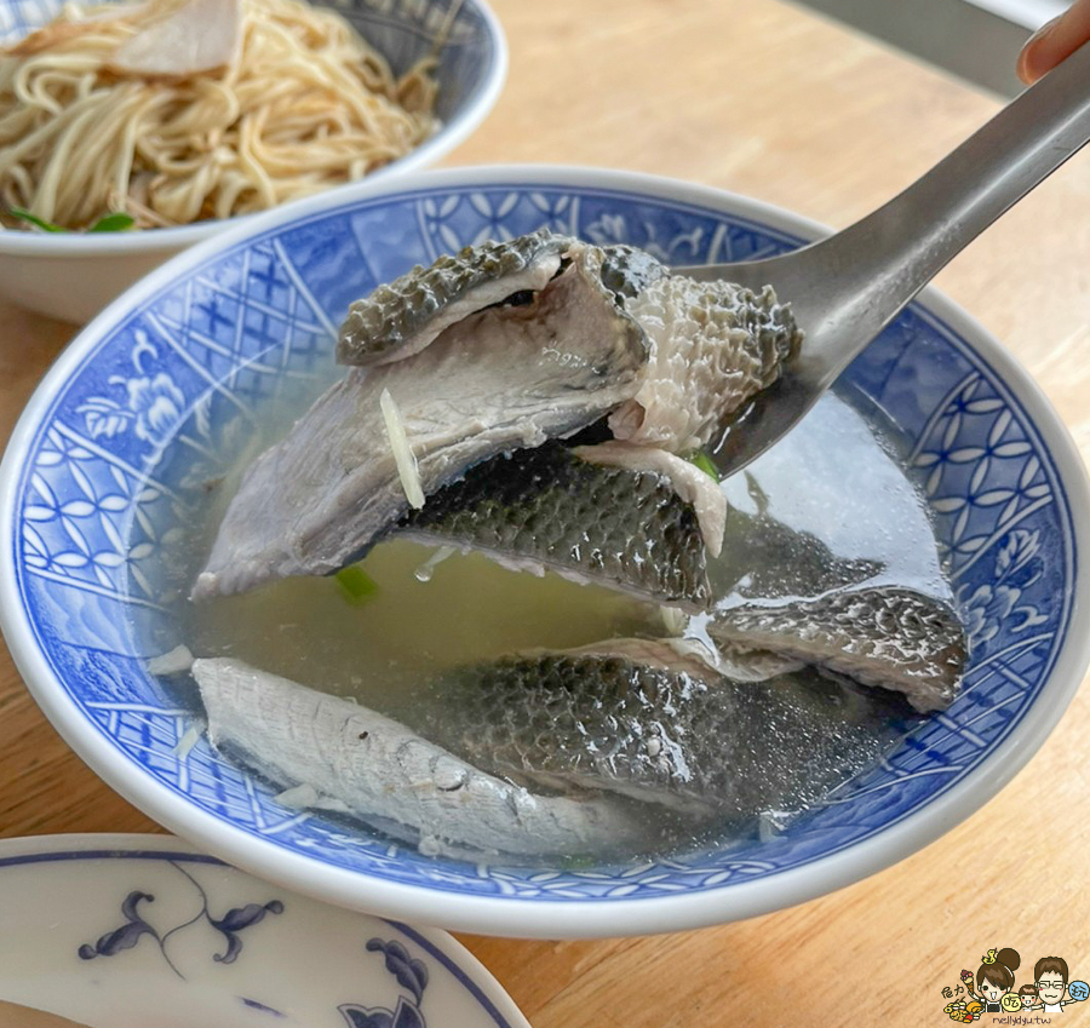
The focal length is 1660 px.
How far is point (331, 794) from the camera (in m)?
0.264
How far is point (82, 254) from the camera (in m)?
0.329
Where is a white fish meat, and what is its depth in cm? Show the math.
Position in the image: (393, 770)
Edges: (204, 701), (636, 846)
Span in pixels = sqrt((636 - 204)^2 + (846 - 701)^2) = 456 px
Real span ≈ 7.4 cm
Distance from the camera = focal length * real span / span in pixels = 1660 * 7.4 / 456 = 26.9 cm
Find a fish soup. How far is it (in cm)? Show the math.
Position in the image: (560, 569)
Edges: (172, 551), (947, 587)
Span in pixels = sqrt((947 - 172)^2 + (587 - 551)^2) = 776 px
Real span ≈ 13.2 cm
Distance from the camera = focal length * real span / span in pixels = 1660 * 13.2 / 776 = 28.2 cm
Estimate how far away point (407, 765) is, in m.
0.269
